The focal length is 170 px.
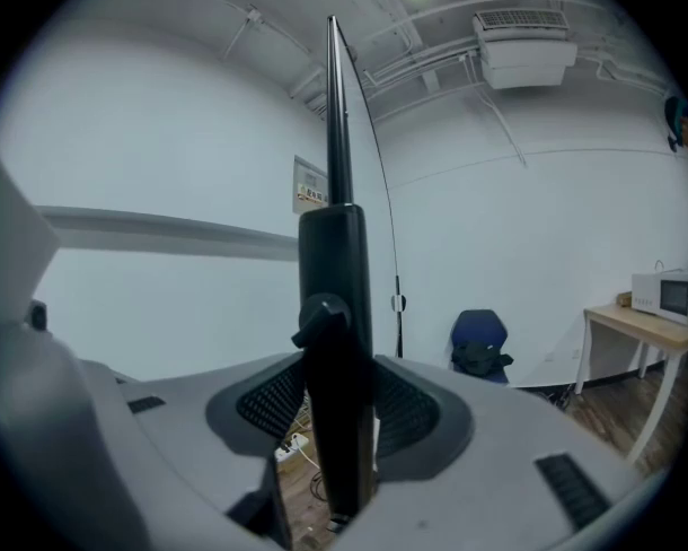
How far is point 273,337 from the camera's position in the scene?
115.8 centimetres

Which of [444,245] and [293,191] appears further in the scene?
[444,245]

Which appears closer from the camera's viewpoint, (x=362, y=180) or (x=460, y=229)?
(x=460, y=229)

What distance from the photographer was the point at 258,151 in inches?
38.04

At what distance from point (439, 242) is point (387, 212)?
63.7cm

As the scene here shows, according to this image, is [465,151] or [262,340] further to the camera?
[465,151]

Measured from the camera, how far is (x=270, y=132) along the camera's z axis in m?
1.03

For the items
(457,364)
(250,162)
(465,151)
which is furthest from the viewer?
(465,151)

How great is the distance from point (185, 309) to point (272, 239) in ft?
2.46

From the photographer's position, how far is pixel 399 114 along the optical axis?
154.9cm

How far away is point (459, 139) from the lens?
1.22 meters

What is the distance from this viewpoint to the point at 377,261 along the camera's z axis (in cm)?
181.1

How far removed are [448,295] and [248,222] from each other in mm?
1678

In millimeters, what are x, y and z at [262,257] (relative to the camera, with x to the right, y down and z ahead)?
(-587, -123, 1143)

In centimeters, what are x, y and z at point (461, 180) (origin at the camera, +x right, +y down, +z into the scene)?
(110.3, -87.8, 127.1)

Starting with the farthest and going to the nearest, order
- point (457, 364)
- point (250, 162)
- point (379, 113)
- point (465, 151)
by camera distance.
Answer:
point (379, 113), point (465, 151), point (457, 364), point (250, 162)

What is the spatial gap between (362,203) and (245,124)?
1404 millimetres

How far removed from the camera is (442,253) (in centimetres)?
143.1

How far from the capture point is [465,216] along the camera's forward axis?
128.9cm

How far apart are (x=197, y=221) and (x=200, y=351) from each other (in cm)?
72.7

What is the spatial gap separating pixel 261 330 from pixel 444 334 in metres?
1.56

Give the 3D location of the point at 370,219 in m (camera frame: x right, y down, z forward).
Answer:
(0.301, -0.629, 1.847)

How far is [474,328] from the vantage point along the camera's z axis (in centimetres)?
113.3
